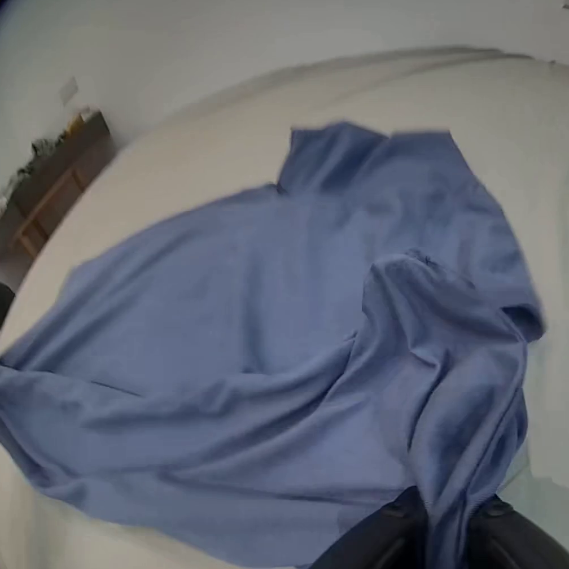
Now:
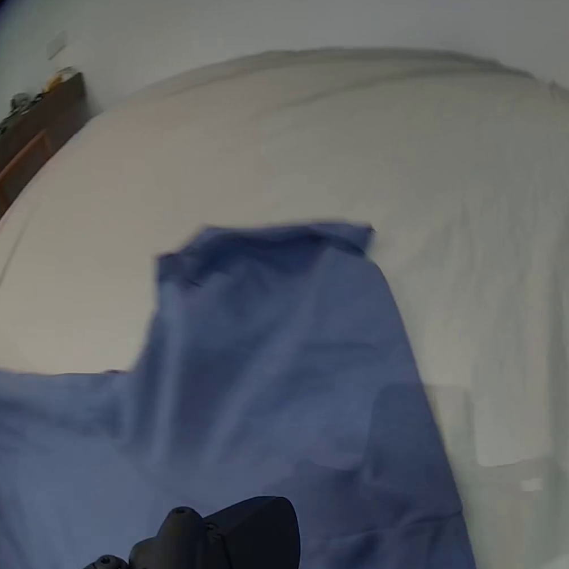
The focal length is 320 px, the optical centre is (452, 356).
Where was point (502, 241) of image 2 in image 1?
[515, 182]
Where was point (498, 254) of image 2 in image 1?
[512, 190]
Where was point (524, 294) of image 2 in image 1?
[536, 214]
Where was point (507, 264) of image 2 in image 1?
[520, 196]
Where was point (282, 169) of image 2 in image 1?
hidden
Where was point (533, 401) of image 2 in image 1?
[550, 280]
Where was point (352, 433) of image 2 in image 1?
hidden
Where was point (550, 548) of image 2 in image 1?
out of view
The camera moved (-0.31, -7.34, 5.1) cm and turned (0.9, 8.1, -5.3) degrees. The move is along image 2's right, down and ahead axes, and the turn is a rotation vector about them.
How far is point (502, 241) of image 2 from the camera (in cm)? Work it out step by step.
Same point in image 1: (515, 182)
Lens distortion: too large to triangulate
Depth by eye ≈ 24.9 cm
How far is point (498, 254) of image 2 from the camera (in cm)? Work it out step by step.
Same point in image 1: (512, 190)
Lens distortion: too large to triangulate
Depth by eye ≈ 24.0 cm
